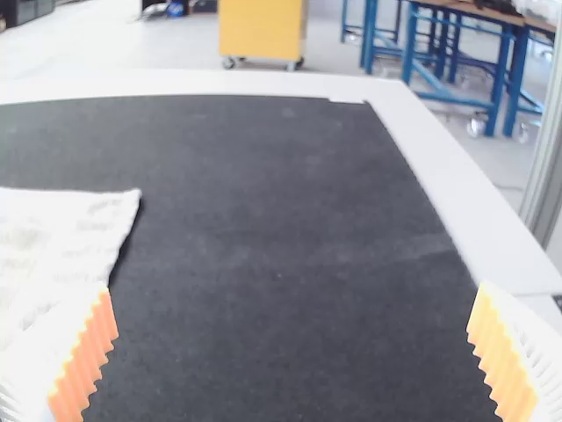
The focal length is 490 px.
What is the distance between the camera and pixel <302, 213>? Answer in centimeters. That's 51.6 centimeters.
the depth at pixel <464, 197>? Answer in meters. 0.580 meters or so.
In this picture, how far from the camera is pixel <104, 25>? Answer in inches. Looks like 187.3 inches.
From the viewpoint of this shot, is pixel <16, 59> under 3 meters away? no
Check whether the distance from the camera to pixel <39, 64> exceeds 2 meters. yes
